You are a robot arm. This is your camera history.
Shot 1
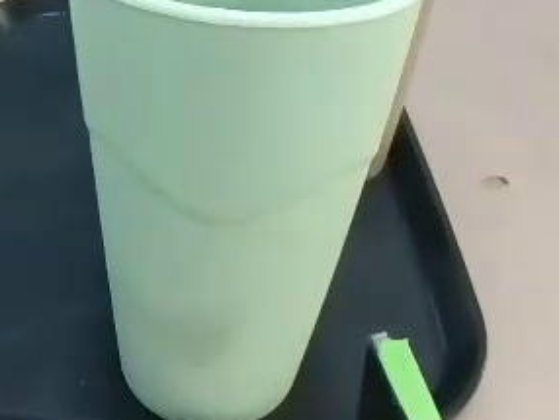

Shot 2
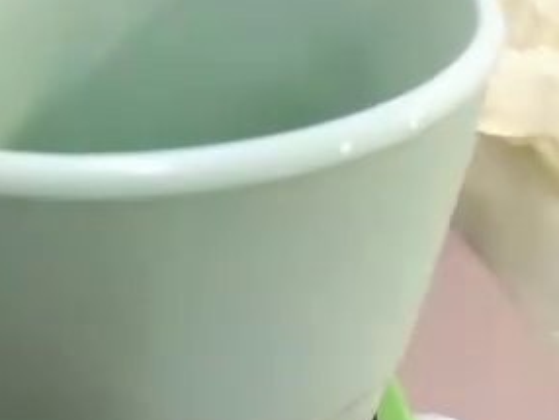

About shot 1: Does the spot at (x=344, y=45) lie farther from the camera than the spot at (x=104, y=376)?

no

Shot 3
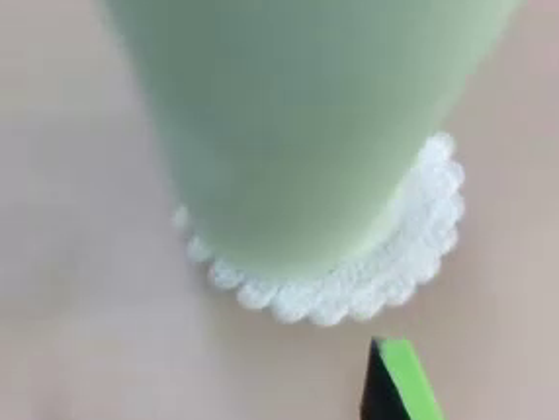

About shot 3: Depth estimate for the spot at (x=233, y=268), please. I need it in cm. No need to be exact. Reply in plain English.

The spot at (x=233, y=268) appears at a camera distance of 22 cm.

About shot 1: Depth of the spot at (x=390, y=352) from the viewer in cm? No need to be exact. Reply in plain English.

The spot at (x=390, y=352) has a depth from the camera of 14 cm.

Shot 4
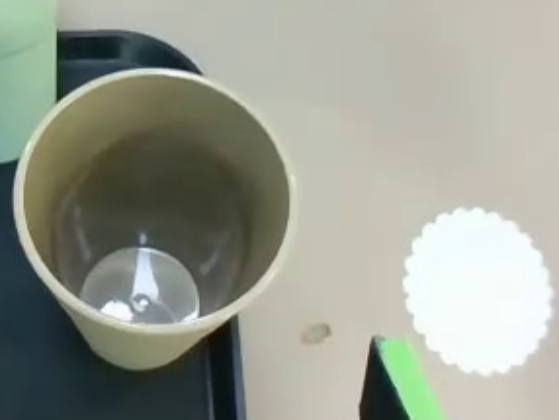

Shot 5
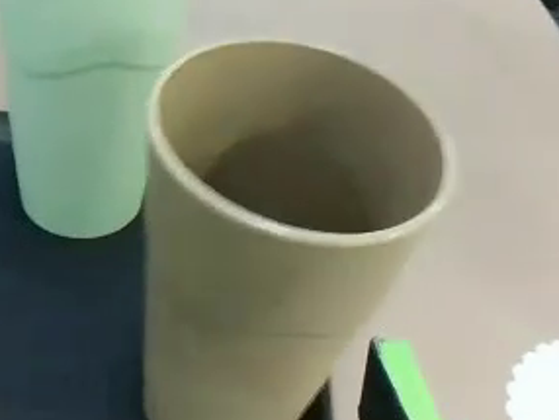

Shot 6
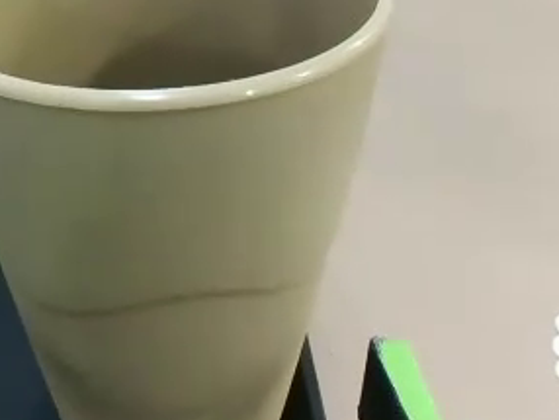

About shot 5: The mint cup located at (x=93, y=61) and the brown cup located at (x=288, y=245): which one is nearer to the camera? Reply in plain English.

Comparing how far the mint cup located at (x=93, y=61) and the brown cup located at (x=288, y=245) are from the camera, the nearer is the brown cup.

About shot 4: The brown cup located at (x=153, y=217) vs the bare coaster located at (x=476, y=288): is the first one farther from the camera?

no

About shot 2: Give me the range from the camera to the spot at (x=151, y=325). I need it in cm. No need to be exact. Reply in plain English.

From where the picture was taken, the spot at (x=151, y=325) is about 7 cm away.

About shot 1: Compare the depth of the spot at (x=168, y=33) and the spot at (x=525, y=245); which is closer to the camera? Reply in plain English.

In the depth comparison of the spot at (x=168, y=33) and the spot at (x=525, y=245), the closer one is the spot at (x=168, y=33).

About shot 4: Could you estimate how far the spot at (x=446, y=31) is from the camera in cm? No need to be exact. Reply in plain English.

The camera sees the spot at (x=446, y=31) at a depth of 46 cm.

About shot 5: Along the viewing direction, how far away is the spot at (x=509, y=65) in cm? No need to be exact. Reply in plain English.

The photo places the spot at (x=509, y=65) at a depth of 57 cm.

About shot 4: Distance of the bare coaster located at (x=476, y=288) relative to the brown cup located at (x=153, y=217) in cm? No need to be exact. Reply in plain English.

The vector from the brown cup located at (x=153, y=217) to the bare coaster located at (x=476, y=288) has a length of 19 cm.

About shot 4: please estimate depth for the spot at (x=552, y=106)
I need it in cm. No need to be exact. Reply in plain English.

The scene depth at the spot at (x=552, y=106) is 46 cm.

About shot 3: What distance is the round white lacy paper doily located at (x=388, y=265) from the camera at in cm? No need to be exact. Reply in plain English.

The scene depth at the round white lacy paper doily located at (x=388, y=265) is 23 cm.

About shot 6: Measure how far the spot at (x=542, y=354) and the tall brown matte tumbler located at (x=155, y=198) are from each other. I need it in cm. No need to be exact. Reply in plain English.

distance from the spot at (x=542, y=354) to the tall brown matte tumbler located at (x=155, y=198) is roughly 21 cm

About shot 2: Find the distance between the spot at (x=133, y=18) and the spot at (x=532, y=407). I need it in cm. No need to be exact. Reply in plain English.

The distance separating the spot at (x=133, y=18) and the spot at (x=532, y=407) is roughly 43 cm.

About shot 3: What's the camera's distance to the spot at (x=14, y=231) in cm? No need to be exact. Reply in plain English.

The z-distance from the camera to the spot at (x=14, y=231) is 23 cm.

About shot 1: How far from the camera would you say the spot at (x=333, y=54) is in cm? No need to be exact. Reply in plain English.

The estimated depth of the spot at (x=333, y=54) from the camera is 13 cm.

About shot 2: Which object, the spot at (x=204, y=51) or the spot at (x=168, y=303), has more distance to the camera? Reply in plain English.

Of the spot at (x=204, y=51) and the spot at (x=168, y=303), the camera is farther from the spot at (x=204, y=51).

